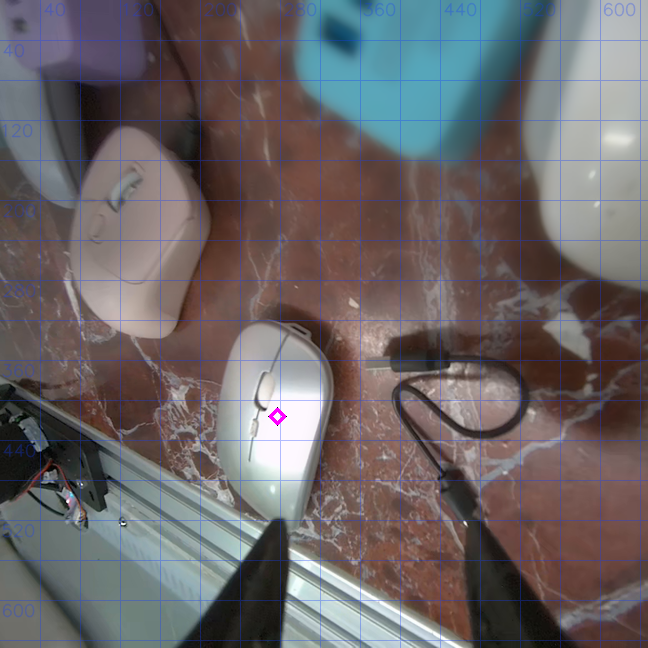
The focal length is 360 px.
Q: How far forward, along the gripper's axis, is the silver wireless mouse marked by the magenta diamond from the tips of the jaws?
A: 6.2cm
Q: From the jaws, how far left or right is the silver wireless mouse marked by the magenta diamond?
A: 4.3cm to the left
